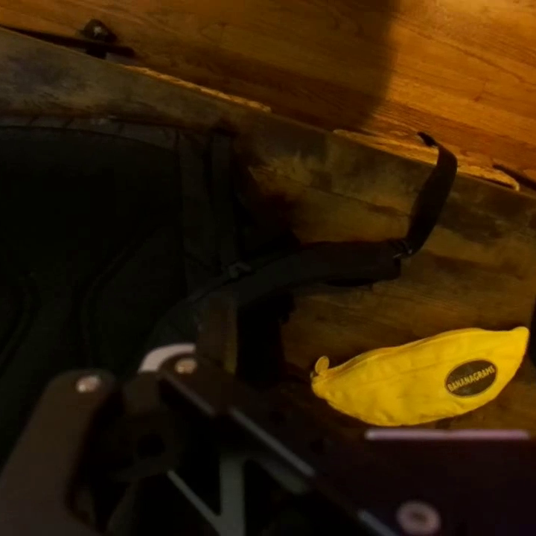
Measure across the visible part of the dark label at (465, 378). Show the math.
Actual size: about 4.8 cm
Opposite edges: (445, 382), (496, 374)
Size in pixels = sqrt((496 - 445)^2 + (382 - 374)^2) = 52 px
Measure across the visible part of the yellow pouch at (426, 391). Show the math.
Actual size: about 7.5 cm
Opposite edges: (416, 341), (432, 420)
Size in pixels = sqrt((432 - 416)^2 + (420 - 341)^2) = 81 px
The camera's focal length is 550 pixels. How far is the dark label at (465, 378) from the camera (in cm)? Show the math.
Depth = focal length * actual size / size in pixels = 550 * 4.8 / 52 = 50.8 cm
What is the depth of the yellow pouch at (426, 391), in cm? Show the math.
Depth = focal length * actual size / size in pixels = 550 * 7.5 / 81 = 50.9 cm
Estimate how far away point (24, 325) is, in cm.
44.7
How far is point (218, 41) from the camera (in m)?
1.19
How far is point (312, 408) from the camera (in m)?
0.59
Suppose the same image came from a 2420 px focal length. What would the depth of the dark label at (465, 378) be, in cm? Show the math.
Depth = focal length * actual size / size in pixels = 2420 * 4.8 / 52 = 223.4 cm
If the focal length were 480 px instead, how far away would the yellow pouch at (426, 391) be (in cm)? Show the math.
Depth = focal length * actual size / size in pixels = 480 * 7.5 / 81 = 44.4 cm
